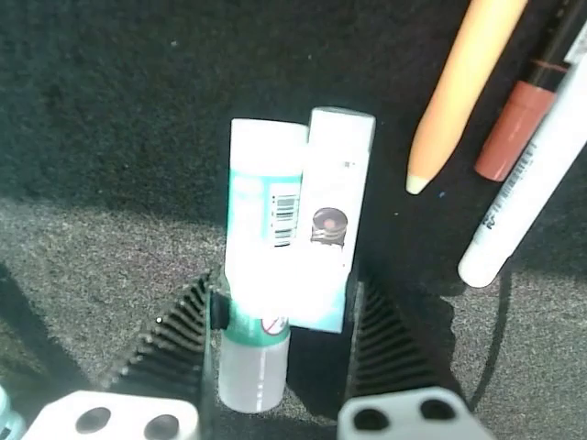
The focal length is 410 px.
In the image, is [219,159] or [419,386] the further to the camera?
[219,159]

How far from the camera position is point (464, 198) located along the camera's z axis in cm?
12.5

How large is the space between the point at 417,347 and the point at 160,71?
0.096m

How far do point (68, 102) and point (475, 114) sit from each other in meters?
0.113

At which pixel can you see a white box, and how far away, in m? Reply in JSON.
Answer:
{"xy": [335, 238], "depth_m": 0.116}

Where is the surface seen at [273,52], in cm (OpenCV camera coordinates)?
(-0.9, -4.4, 10.8)

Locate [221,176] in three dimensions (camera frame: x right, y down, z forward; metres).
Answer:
(-0.026, -0.013, 0.126)

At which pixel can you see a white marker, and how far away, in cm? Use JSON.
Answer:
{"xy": [527, 192], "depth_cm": 11.5}

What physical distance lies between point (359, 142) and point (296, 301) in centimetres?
5.0

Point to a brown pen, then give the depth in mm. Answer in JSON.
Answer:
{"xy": [518, 120], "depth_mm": 107}

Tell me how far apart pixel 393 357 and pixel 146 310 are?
99 mm

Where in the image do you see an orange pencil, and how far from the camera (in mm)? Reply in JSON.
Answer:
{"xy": [459, 92], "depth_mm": 102}

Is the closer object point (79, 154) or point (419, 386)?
point (419, 386)

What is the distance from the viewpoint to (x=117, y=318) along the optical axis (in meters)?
0.157

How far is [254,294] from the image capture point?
4.72 inches

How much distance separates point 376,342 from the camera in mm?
100

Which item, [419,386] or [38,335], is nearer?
[419,386]

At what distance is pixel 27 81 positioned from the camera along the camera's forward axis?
0.374 ft

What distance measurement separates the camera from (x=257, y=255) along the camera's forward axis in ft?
0.381

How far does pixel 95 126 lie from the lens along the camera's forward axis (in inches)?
4.71

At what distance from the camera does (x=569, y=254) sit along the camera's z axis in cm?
13.2

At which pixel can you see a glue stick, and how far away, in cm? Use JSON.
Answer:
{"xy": [261, 238], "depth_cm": 11.5}
